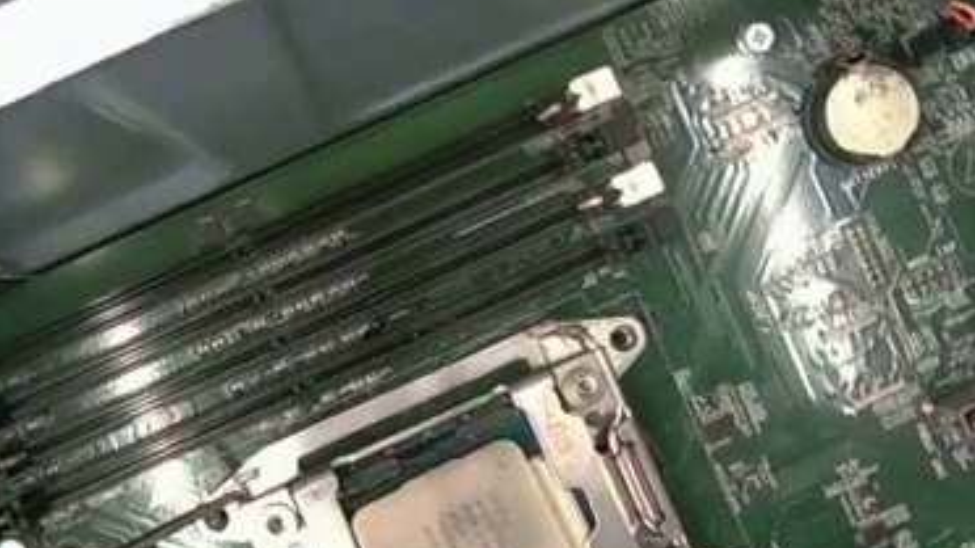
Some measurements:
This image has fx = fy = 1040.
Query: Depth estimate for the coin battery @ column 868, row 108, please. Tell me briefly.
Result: The z-distance from the camera to the coin battery @ column 868, row 108 is 215 mm.
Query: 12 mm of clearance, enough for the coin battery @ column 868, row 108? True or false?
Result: False.
